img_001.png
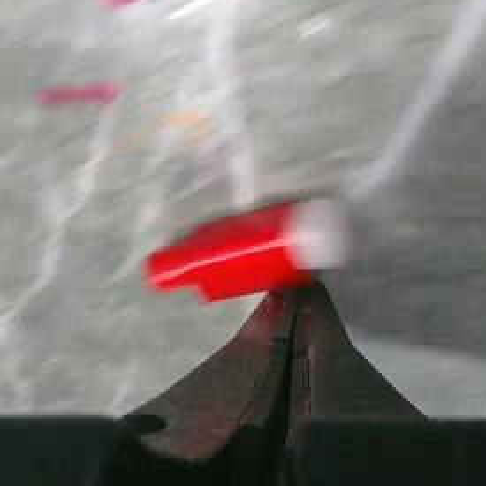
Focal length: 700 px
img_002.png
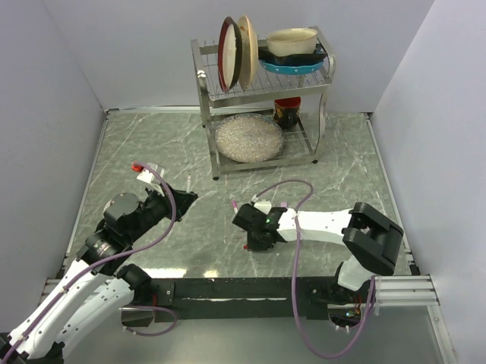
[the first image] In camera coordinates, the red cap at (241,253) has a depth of 0.136 meters.
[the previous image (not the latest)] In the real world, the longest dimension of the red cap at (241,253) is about 0.044 meters.
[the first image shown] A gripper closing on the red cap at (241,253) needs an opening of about 0.016 meters.
